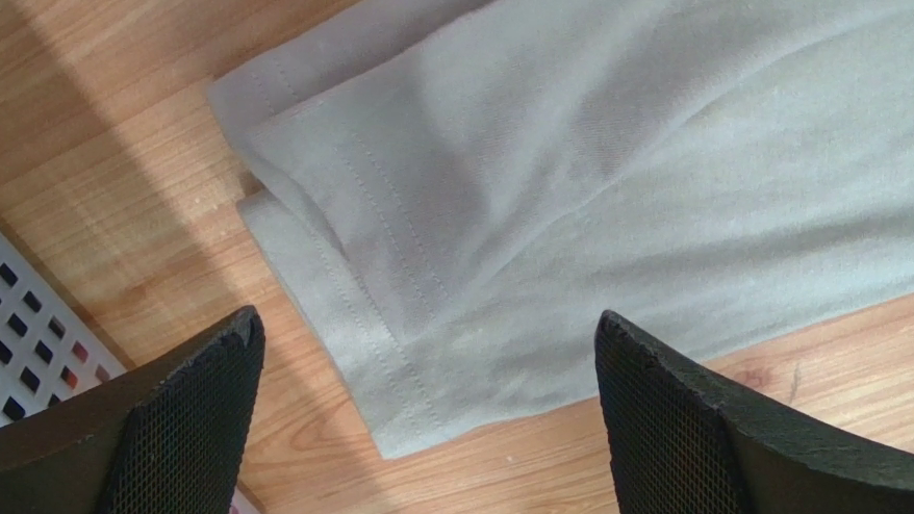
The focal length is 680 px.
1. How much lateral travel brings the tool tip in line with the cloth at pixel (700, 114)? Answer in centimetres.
Compared with the fingertips, the cloth at pixel (700, 114) sits off to the side by 8.0cm right.
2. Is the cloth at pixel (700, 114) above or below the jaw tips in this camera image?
The cloth at pixel (700, 114) appears above the jaw tips in the camera image.
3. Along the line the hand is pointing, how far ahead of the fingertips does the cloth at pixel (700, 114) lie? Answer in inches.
The remaining forward travel before the fingers are even with the cloth at pixel (700, 114) is 3.0in.
